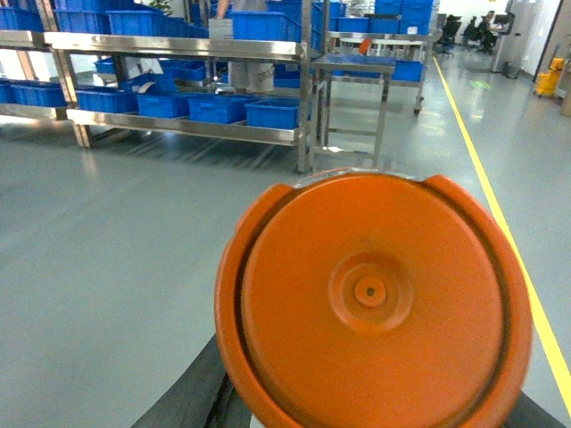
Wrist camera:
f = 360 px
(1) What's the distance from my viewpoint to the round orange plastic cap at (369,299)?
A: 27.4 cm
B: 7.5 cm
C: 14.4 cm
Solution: B
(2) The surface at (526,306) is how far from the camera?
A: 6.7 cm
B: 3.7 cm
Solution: A
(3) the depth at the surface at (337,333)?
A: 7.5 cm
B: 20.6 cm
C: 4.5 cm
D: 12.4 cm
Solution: A
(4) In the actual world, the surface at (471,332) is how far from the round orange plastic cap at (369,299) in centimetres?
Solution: 2.0 cm.
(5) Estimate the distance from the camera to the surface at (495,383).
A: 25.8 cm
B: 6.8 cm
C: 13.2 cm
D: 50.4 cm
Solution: B
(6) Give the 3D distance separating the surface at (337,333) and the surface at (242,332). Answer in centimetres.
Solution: 2.0 cm.
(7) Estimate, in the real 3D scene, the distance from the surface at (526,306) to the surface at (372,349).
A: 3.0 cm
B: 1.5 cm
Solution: A
